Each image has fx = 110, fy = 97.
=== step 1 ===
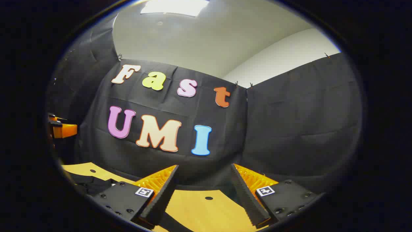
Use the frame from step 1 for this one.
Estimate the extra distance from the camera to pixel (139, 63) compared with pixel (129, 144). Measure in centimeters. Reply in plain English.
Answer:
28.6 cm.
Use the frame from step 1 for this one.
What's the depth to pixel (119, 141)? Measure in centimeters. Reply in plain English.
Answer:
About 67.4 cm from the camera.
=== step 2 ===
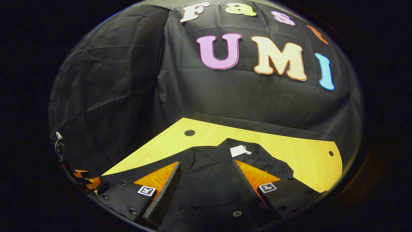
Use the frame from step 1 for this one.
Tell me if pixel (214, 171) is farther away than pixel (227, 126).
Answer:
nope
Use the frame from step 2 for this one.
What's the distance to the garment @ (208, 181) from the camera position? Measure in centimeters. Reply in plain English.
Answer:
Maybe 25.1 cm.
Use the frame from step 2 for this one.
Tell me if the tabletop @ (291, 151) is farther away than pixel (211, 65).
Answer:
nope
